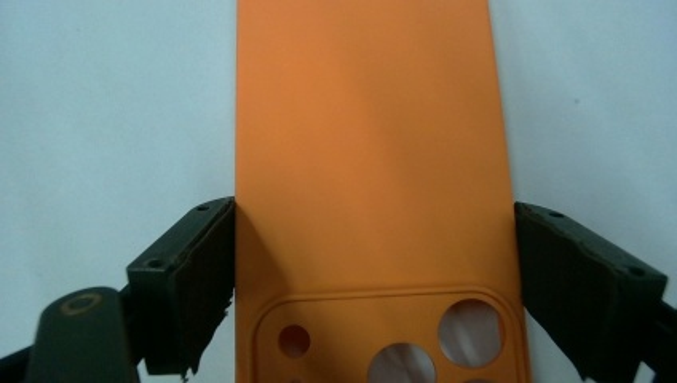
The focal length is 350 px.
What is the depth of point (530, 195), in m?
0.105
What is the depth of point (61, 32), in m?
0.118
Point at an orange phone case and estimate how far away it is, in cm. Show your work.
Location: (377, 246)
Opposite edges: (237, 191), (510, 191)
Size in pixels = 510 - 237 = 273 px
Physical size ≈ 6.7 cm
Depth = focal length * physical size / size in pixels = 350 * 6.7 / 273 = 8.6 cm
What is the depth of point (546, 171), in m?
0.106
